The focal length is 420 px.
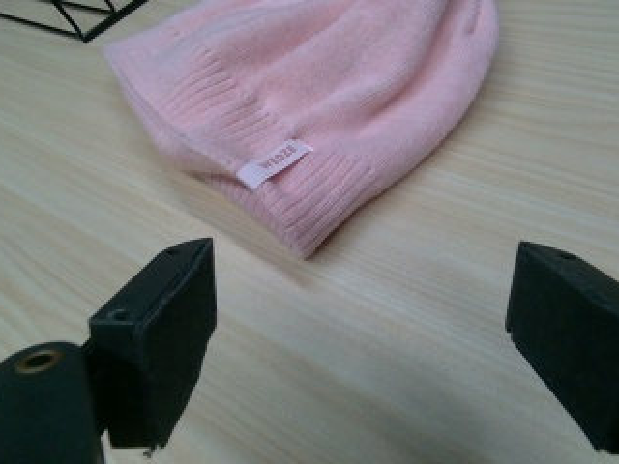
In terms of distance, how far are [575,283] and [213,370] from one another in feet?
0.38

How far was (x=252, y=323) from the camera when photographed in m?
0.15

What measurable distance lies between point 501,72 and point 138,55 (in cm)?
19.5

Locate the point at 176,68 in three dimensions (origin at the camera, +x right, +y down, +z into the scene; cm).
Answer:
(-6.5, -8.0, 20.6)

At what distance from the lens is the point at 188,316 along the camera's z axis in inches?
3.18

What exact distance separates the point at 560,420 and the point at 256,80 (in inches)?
7.14

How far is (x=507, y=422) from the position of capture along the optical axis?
0.12 meters

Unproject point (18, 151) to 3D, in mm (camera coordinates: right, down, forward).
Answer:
(-164, -45, 240)

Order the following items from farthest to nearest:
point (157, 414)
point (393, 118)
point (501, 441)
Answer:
point (393, 118) → point (501, 441) → point (157, 414)

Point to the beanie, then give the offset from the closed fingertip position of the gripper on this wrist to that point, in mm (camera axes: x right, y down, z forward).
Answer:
(318, 87), offset (-8, -74, 85)

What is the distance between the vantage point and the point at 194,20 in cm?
25.2

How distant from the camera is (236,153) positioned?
0.18 metres

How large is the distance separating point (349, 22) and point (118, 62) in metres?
0.12

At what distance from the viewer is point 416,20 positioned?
0.649 feet

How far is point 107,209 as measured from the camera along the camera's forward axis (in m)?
0.20

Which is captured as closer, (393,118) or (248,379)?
(248,379)

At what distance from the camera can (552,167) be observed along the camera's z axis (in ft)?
0.57

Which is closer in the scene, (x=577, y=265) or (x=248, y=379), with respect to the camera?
(x=577, y=265)
